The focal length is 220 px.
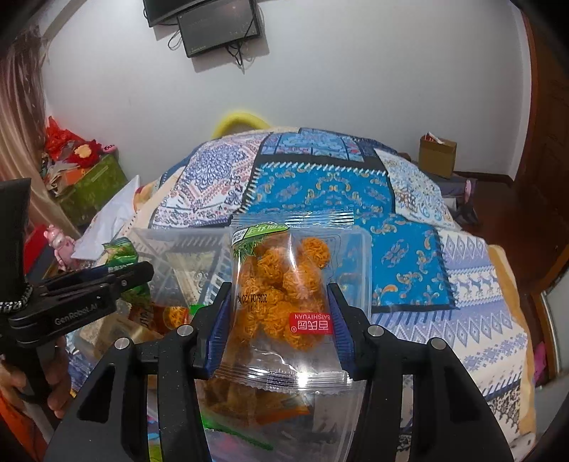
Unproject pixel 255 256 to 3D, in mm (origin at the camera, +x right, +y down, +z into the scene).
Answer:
(-12, 11, 116)

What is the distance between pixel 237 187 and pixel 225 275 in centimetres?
16.3

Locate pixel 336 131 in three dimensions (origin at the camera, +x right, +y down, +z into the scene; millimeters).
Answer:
(325, -585, 1105)

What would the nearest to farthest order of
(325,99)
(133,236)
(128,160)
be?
(133,236)
(325,99)
(128,160)

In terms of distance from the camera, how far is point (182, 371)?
0.053 metres

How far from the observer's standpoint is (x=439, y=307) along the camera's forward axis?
16.2 cm

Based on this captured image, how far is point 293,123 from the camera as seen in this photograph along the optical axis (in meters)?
1.103

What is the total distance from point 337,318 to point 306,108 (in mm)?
1190

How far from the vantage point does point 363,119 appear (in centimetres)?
102.9

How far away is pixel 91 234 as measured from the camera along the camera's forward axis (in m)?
0.708

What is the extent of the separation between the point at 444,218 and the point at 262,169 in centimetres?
31.8

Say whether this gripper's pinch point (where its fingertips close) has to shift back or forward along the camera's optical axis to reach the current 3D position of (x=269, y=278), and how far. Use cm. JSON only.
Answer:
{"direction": "back", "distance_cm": 1.9}

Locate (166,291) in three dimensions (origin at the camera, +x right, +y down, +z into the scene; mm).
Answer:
(-141, 70, 246)

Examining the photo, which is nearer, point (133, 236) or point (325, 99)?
point (133, 236)

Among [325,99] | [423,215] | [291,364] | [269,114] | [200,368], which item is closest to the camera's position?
[200,368]

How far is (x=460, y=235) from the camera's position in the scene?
0.680 feet

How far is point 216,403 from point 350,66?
1.270 metres

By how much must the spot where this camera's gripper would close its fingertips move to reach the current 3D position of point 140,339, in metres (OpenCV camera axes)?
(-0.111, 0.046, 0.007)

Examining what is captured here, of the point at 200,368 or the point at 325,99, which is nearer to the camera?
the point at 200,368

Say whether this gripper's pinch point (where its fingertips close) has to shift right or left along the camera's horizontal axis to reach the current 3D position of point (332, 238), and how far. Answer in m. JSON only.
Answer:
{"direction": "right", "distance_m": 0.035}

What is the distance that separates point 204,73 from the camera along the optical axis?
899mm

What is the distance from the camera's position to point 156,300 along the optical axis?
0.237 m

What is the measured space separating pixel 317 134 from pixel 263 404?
49.4 centimetres

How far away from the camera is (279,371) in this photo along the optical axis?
0.090 meters

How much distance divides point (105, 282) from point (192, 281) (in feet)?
0.446

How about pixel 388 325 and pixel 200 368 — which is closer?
pixel 200 368

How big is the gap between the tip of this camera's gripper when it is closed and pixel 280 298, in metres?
0.025
